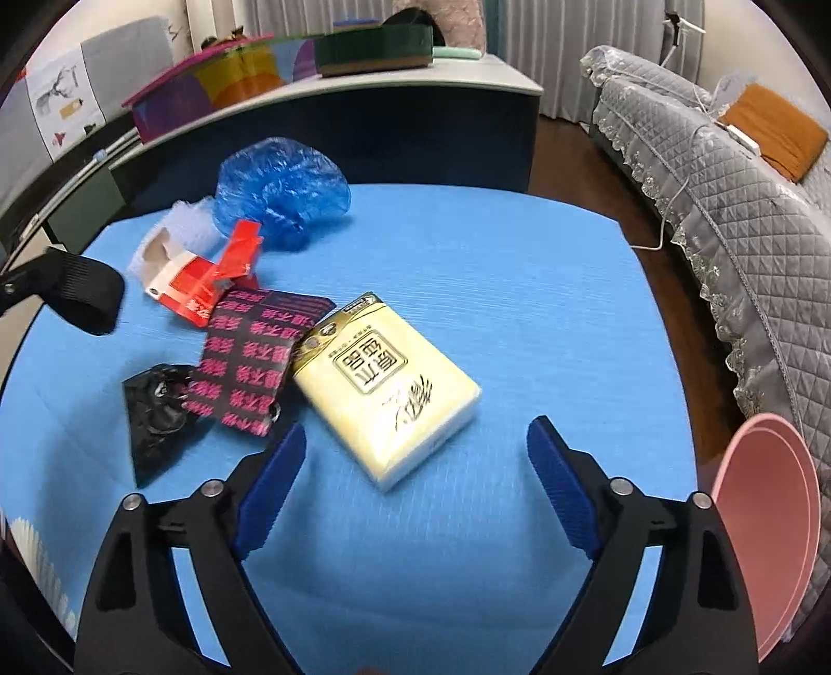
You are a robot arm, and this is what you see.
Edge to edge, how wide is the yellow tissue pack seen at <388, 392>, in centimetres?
5.0 centimetres, roughly.
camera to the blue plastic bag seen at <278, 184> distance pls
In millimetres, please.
Approximately 187 millimetres.
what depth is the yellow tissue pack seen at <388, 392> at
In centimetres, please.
The camera is 11.5 centimetres from the yellow tissue pack seen at <388, 392>.
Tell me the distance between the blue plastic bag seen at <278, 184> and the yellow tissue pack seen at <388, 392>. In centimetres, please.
Roughly 16.8 centimetres.
